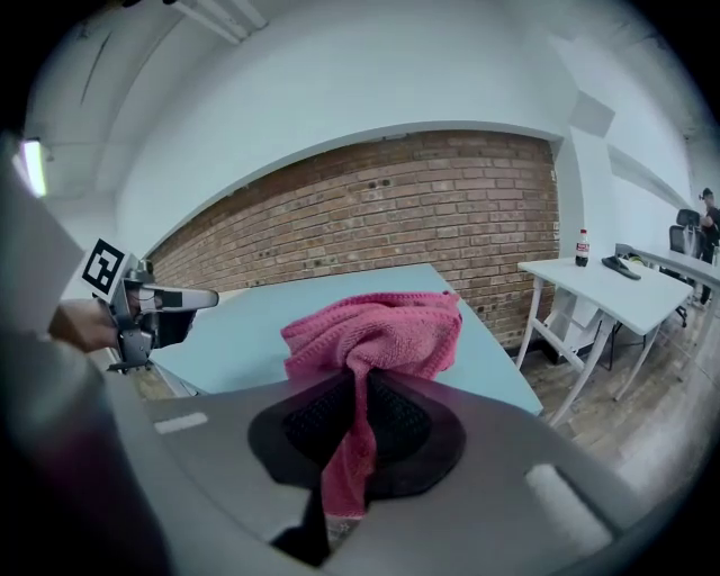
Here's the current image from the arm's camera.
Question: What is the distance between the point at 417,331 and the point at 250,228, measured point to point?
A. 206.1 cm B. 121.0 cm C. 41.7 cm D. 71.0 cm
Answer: B. 121.0 cm

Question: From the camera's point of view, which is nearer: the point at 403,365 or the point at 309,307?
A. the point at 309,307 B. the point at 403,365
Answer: B. the point at 403,365

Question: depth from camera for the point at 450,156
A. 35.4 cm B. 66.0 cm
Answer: B. 66.0 cm

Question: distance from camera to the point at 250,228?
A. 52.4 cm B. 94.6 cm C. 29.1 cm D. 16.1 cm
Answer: B. 94.6 cm

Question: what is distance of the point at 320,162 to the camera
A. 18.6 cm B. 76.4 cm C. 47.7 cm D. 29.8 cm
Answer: B. 76.4 cm

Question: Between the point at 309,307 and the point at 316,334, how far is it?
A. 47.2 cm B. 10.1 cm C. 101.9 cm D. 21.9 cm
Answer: A. 47.2 cm

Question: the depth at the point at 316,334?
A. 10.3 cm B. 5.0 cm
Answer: A. 10.3 cm

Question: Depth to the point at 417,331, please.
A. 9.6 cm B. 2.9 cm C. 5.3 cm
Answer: A. 9.6 cm

